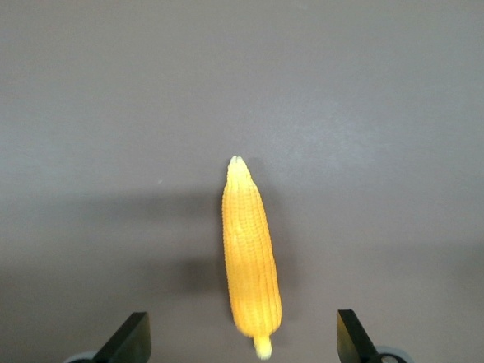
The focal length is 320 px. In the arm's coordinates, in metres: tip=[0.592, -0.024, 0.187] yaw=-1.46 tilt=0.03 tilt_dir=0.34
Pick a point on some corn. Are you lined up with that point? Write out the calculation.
Corn: pixel (249, 253)
Spot straight below the gripper: (253, 251)
Gap right in the image ≈ -0.003 m
Gap up in the image ≈ -0.002 m
Image right, in the arm's axes = (cos(yaw), sin(yaw)) = (cos(-1.46), sin(-1.46)) = (0.111, -0.994)
Image up, in the arm's axes = (-sin(yaw), cos(yaw)) = (0.994, 0.111)
Move = gap right · image right + gap up · image up = -0.003 · (0.111, -0.994) + (-0.002) · (0.994, 0.111) = (-0.002, 0.003) m
Target = tip + move = (0.592, -0.024) + (-0.002, 0.003) = (0.590, -0.021) m
Length of the move = √((-0.002)² + 0.003²) = 0.004 m
Lined up (within 0.02 m)? 0.004 < 0.02, so yes
